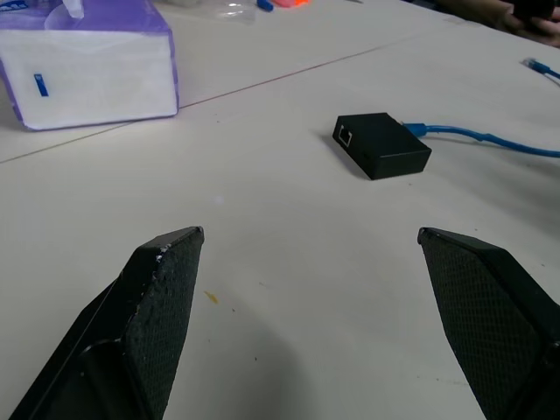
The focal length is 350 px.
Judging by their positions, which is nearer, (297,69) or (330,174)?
(330,174)

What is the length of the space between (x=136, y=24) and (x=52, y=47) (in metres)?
0.05

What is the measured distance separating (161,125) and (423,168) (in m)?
0.19

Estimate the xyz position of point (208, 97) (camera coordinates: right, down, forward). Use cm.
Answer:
(-5.9, -9.4, 28.5)

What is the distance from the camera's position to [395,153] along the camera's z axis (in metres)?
0.23

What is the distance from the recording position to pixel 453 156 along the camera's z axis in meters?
0.27

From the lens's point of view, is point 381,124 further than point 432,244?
Yes

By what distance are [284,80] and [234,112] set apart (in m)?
0.08

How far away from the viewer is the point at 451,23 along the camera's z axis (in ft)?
2.35

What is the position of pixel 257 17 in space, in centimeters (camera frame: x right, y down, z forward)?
(-3.2, -27.6, 48.6)

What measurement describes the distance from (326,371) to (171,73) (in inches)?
8.28

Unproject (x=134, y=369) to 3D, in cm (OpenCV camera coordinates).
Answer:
(-2.5, 2.7, 5.9)

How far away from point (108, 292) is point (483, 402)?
7.8 centimetres

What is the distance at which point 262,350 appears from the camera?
0.13 meters

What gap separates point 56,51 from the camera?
7.76 inches

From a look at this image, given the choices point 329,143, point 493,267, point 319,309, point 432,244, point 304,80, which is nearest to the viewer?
point 493,267

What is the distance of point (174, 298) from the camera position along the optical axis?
0.08m

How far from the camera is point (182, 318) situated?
8.4cm

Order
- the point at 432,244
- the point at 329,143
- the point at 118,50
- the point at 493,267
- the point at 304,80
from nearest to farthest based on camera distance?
the point at 493,267
the point at 432,244
the point at 118,50
the point at 329,143
the point at 304,80

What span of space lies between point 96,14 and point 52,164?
10.0 centimetres

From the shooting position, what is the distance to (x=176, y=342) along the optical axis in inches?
3.09

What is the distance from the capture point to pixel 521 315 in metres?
0.06
